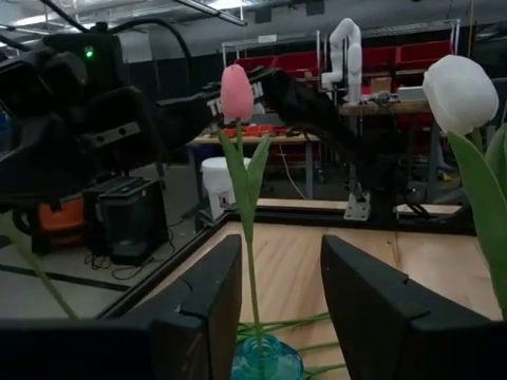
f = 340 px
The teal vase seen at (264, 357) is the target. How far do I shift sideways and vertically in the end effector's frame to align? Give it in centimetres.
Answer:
left by 0.3 cm; down by 18.1 cm
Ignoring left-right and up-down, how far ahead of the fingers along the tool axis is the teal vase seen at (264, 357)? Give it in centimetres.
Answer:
13.4 cm
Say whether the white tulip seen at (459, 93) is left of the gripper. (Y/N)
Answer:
N
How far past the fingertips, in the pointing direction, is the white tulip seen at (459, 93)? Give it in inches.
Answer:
3.6 in
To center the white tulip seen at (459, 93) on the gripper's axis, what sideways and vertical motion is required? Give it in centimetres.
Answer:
right by 9.9 cm; up by 4.4 cm
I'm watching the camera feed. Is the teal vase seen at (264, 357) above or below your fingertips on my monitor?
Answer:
below
